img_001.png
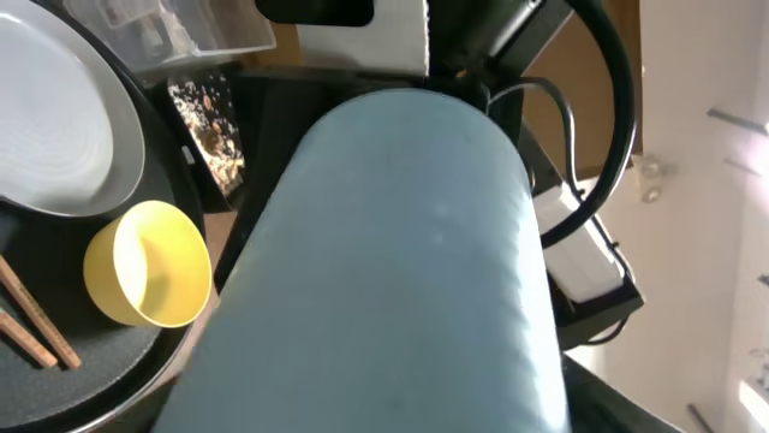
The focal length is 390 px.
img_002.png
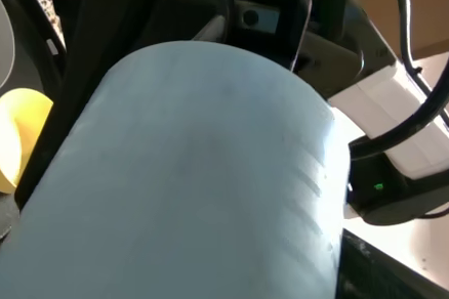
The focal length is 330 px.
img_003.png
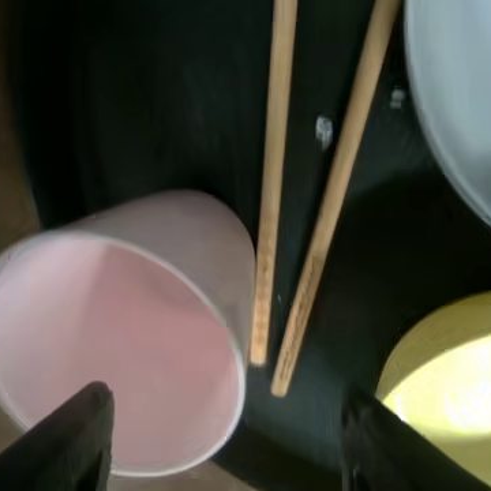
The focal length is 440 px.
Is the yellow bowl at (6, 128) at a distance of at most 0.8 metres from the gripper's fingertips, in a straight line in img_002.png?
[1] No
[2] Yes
[2]
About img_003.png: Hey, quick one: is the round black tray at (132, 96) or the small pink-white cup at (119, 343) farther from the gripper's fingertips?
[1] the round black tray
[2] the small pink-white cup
[1]
